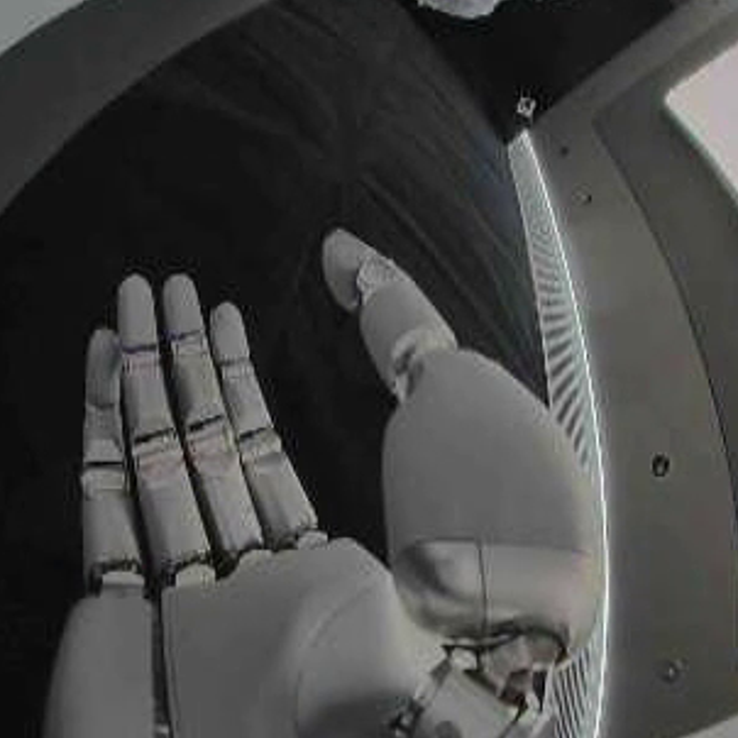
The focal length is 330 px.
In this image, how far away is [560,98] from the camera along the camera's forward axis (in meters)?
2.13

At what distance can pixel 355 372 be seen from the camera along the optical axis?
0.70 meters

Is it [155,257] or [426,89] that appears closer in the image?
[155,257]

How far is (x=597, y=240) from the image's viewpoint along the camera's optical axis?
160.9cm

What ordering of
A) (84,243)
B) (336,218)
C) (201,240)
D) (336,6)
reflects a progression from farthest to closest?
(336,6) → (336,218) → (201,240) → (84,243)

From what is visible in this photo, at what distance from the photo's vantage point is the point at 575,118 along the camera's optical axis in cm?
195.9

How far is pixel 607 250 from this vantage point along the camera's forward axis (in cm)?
154.1

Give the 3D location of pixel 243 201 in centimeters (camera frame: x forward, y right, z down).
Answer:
(61.6, -25.7, -28.0)

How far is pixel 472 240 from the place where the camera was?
1.34 metres

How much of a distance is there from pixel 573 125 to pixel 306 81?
216.9 cm

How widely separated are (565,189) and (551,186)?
0.15 meters

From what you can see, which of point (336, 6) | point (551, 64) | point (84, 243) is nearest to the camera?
point (84, 243)

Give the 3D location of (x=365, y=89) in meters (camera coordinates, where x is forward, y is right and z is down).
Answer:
(1.125, 0.007, -0.885)

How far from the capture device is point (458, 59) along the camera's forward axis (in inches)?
85.92

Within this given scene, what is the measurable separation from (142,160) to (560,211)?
7.474 ft

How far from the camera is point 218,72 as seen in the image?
66.4 cm

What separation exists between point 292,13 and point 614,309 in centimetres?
182.1

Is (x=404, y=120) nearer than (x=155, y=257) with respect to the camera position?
No

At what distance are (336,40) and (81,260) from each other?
1263 mm

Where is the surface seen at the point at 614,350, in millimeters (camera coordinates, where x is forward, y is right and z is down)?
(1371, 1195, -60)

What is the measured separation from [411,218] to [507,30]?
2.13m

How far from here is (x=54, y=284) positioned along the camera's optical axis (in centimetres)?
33.4

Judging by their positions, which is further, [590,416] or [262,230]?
[590,416]
